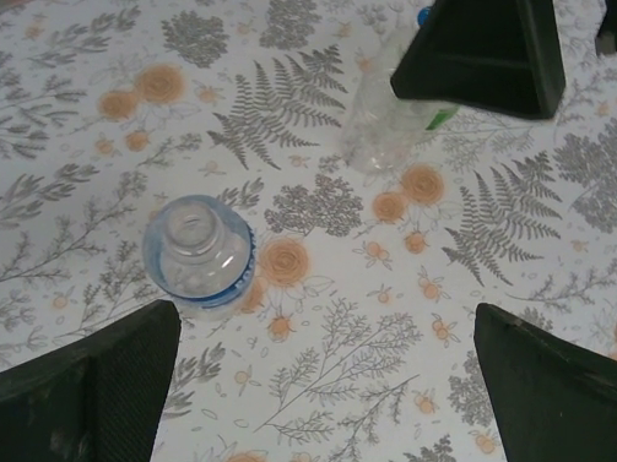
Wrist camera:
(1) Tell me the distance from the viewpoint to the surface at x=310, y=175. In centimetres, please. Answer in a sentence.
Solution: The camera is separated from the surface at x=310, y=175 by 42.7 centimetres.
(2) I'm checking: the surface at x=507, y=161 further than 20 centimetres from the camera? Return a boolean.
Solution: true
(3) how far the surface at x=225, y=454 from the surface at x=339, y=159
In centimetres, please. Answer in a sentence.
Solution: The direct distance between the surface at x=225, y=454 and the surface at x=339, y=159 works out to 26.1 centimetres.
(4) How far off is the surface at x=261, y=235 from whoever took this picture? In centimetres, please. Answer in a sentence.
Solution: The surface at x=261, y=235 lies at roughly 40.4 centimetres from the camera.
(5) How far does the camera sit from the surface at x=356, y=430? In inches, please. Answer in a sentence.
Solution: From the viewpoint of this photo, the surface at x=356, y=430 is 14.4 inches away.
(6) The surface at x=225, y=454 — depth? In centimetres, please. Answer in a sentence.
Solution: In this image, the depth of the surface at x=225, y=454 is roughly 34.9 centimetres.
